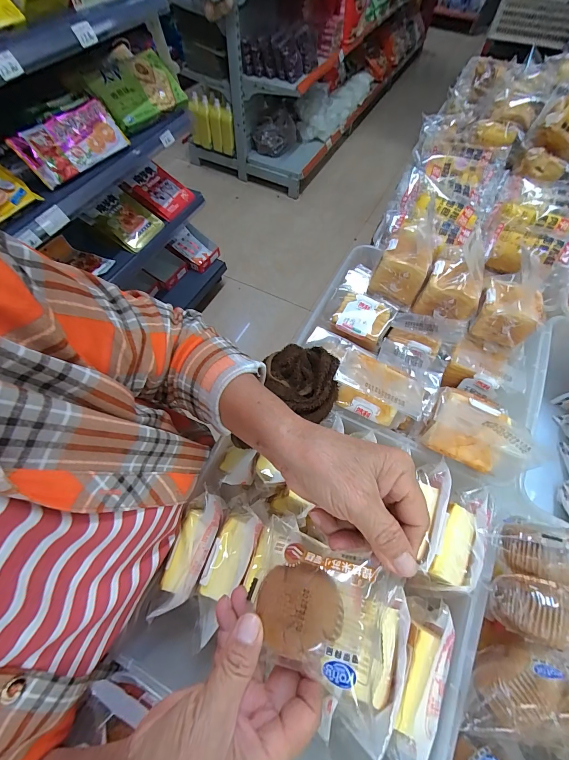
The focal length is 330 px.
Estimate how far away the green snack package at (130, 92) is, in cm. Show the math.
Edge pixels: (106, 108), (169, 70)
Real size ≈ 15.2 cm
Apparent size = sqrt((169 - 106)^2 + (108 - 70)^2) = 74 px
Depth = focal length * real size / apparent size = 330 * 15.2 / 74 = 67.8 cm
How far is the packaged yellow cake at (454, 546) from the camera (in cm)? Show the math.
Edge pixels: (488, 491), (433, 593)
Real size ≈ 11.1 cm
Apparent size = sqrt((488 - 433)^2 + (593 - 491)^2) = 116 px
Depth = focal length * real size / apparent size = 330 * 11.1 / 116 = 31.6 cm
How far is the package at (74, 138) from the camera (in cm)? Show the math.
Edge pixels: (27, 166), (111, 116)
Real size ≈ 18.4 cm
Apparent size = sqrt((111 - 27)^2 + (166 - 116)^2) = 98 px
Depth = focal length * real size / apparent size = 330 * 18.4 / 98 = 62.0 cm
